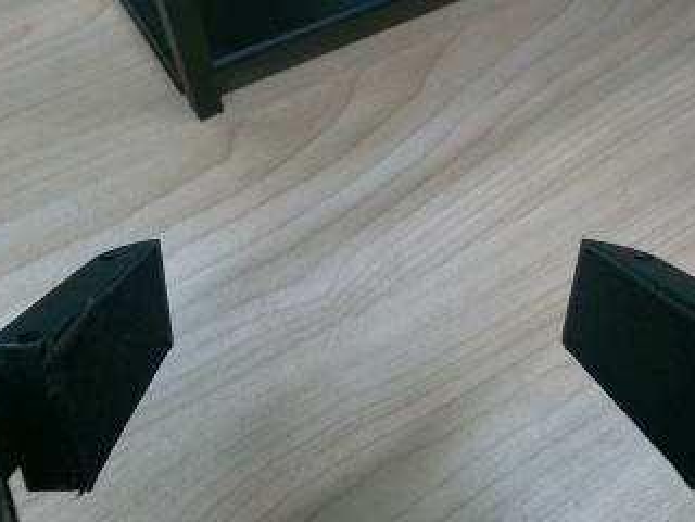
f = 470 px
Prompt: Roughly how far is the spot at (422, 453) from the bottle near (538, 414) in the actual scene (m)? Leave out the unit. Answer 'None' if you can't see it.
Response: None

